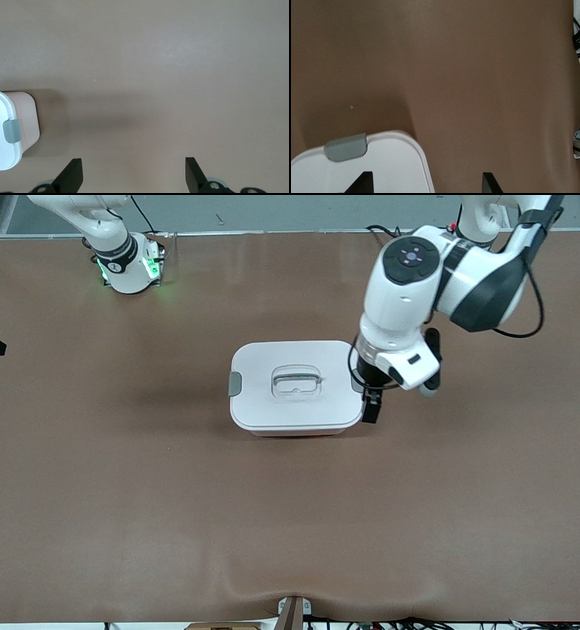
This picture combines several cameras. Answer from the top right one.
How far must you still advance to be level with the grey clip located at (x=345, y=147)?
approx. 0.122 m
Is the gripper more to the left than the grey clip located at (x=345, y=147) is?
no
